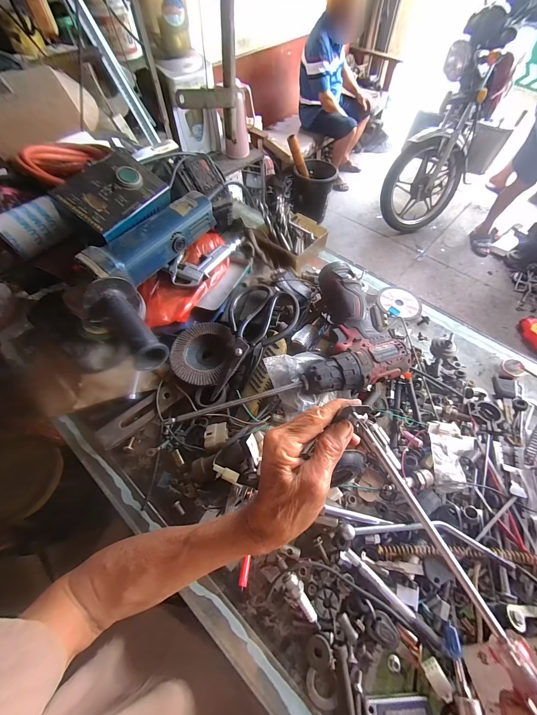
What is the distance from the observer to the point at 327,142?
2301mm

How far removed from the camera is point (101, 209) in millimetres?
384

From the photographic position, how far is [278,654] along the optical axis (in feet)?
0.86

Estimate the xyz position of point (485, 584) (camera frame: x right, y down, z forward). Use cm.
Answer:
(22.8, 23.9, 28.3)

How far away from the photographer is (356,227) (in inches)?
84.05

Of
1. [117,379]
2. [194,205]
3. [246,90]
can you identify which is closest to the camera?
[117,379]

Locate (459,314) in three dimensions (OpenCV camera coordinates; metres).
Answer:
(1.240, -0.281, 1.747)

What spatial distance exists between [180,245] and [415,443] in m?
0.43

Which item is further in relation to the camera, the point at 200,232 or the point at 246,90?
the point at 246,90

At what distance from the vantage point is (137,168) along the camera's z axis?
1.351 ft

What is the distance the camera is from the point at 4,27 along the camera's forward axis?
1.00 m

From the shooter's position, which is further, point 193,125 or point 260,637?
point 193,125

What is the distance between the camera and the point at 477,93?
1.60 metres

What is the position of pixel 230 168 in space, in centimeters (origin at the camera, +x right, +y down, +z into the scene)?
(-24.4, -121.5, 172.5)

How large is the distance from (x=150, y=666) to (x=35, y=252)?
24.13 inches

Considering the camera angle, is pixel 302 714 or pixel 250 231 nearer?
pixel 302 714

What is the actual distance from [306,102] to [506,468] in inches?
111.53

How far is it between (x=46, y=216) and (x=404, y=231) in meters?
2.33

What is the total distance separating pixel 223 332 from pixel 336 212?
2.27 meters

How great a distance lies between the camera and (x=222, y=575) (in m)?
0.29

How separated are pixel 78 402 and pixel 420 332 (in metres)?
0.52

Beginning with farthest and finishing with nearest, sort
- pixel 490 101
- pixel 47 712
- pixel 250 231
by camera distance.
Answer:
1. pixel 490 101
2. pixel 250 231
3. pixel 47 712

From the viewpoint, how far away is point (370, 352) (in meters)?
0.34
